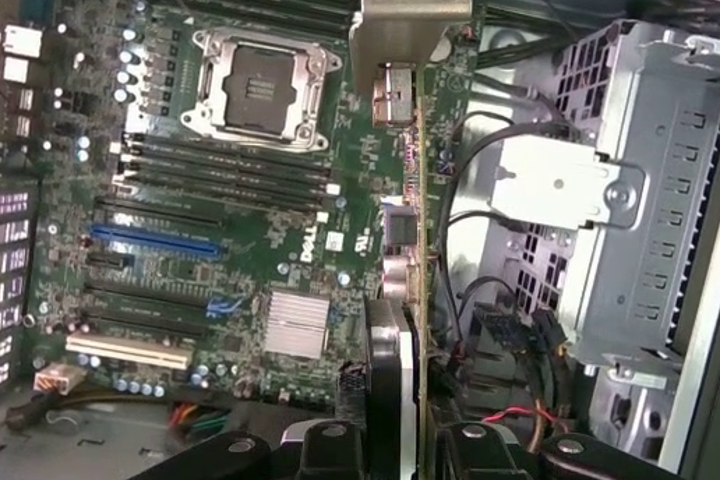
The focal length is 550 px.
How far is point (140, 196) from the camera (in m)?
0.384
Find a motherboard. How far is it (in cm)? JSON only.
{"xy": [222, 179], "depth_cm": 38.4}
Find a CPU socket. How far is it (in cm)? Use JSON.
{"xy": [260, 95], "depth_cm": 37.7}
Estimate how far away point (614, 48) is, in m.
0.309
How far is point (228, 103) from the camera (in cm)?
37.8
